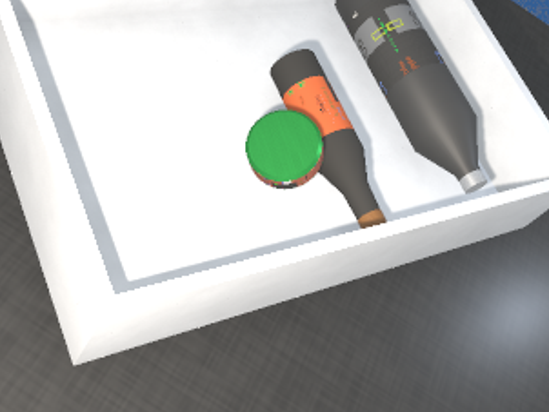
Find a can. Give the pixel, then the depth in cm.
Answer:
(284,149), 88.1 cm

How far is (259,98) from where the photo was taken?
38.23 inches

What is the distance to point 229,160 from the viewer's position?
35.80 inches

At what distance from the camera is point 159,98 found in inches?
35.93

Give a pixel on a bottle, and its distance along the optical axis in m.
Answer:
(411, 75), 0.987 m

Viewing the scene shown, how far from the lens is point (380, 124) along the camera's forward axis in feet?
3.382

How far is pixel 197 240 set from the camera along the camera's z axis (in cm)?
84.3

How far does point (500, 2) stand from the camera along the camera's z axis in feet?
4.192

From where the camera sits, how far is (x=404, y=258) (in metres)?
0.913

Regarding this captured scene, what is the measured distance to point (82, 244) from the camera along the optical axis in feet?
2.173
